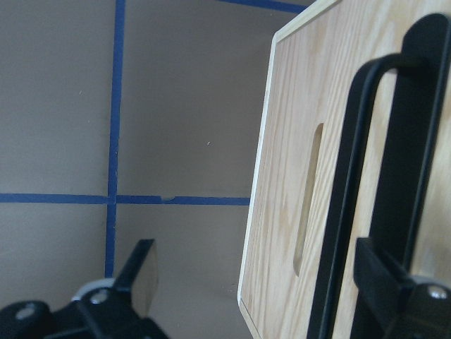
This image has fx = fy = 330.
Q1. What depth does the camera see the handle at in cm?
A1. 15.4 centimeters

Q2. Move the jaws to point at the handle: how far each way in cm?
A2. right by 6.5 centimeters, up by 5.1 centimeters

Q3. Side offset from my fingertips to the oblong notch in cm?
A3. right by 4.7 centimeters

